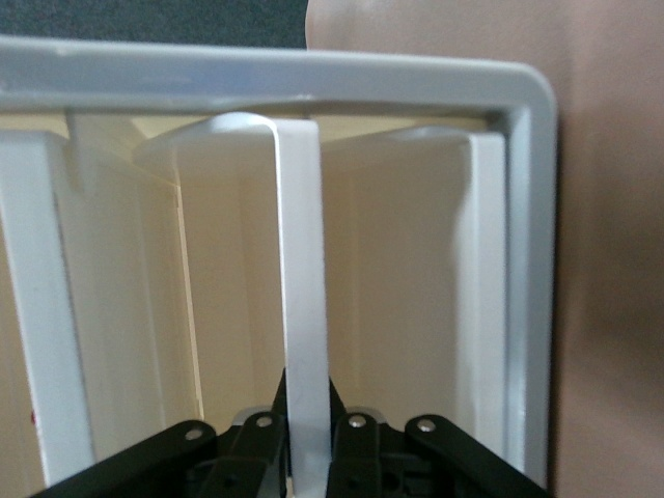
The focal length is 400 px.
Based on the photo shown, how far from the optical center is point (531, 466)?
5.76 inches

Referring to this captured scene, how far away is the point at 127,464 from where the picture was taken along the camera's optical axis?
9.9 centimetres

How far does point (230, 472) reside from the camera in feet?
0.297

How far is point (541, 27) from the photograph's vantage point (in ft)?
0.458

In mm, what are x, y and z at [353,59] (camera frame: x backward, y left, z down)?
(-109, -5, -53)

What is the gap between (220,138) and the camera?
0.125 metres

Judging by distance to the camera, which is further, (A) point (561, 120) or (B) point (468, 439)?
(A) point (561, 120)

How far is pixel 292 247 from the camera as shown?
0.109m

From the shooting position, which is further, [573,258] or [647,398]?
[573,258]

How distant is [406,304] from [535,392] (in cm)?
8.8

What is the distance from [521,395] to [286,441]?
0.279 feet

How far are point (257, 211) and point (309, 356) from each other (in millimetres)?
190

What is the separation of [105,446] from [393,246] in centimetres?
16.0

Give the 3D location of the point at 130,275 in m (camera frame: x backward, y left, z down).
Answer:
(-0.170, 0.087, 0.009)

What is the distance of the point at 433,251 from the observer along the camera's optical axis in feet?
0.611

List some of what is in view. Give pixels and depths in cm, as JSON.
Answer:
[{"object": "white handle strip", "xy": [301, 271], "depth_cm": 11.1}]

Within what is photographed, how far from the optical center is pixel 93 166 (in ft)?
0.440

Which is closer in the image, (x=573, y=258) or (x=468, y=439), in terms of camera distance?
(x=468, y=439)
